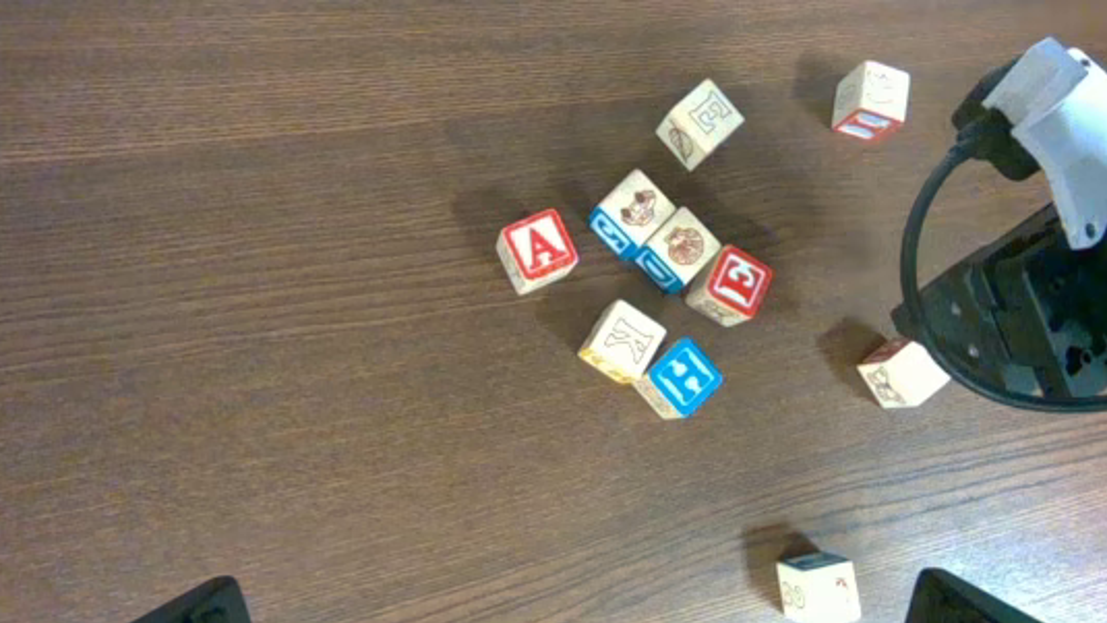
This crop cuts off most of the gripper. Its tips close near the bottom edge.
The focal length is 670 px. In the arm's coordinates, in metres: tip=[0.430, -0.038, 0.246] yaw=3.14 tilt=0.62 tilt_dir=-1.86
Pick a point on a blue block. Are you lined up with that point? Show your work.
Blue block: pixel (685, 375)
Going straight down, the gripper lands at: (481, 503)
Error right in the image ≈ 0.101 m
Error up in the image ≈ 0.065 m
Image right, in the arm's axes = (cos(yaw), sin(yaw)) = (cos(3.14), sin(3.14)) = (-1.000, 0.002)
Image up, in the arm's axes = (-sin(yaw), cos(yaw)) = (-0.002, -1.000)
Move = error right * image right + error up * image up = 0.101 * (-1.000, 0.002) + 0.065 * (-0.002, -1.000) = (-0.101, -0.065) m
Goal = tip + move = (0.430, -0.038) + (-0.101, -0.065) = (0.329, -0.103) m
Distance to move = sqrt((-0.101)^2 + (-0.065)^2) = 0.120 m
Lined up (within 0.02 m)? 0.120 >= 0.02, so no
